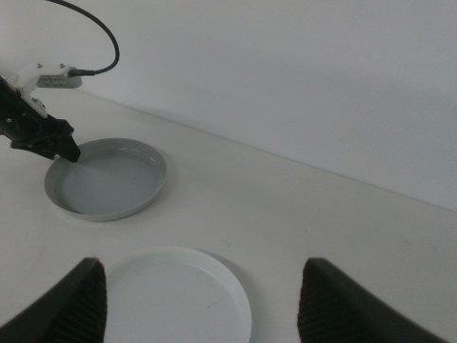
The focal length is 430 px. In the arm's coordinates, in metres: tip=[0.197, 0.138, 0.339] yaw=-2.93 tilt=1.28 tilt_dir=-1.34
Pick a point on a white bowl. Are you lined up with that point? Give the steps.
White bowl: at (173, 295)
Spot straight below the gripper: below the picture
Error right in the picture ≈ -0.033 m
Error up in the picture ≈ 0.244 m
Picture right, in the arm's axes = (cos(yaw), sin(yaw)) = (cos(-2.93), sin(-2.93)) = (-0.978, -0.210)
Picture up, in the arm's axes = (-sin(yaw), cos(yaw)) = (0.210, -0.978)
Move = error right × picture right + error up × picture up = -0.033 × (-0.978, -0.210) + 0.244 × (0.210, -0.978) = (0.084, -0.232) m
New position = tip + move = (0.197, 0.138) + (0.084, -0.232) = (0.281, -0.094) m
Length of the move = √(0.084² + (-0.232)²) = 0.247 m
Lined up (within 0.02 m)? 0.247 ≥ 0.02, so no
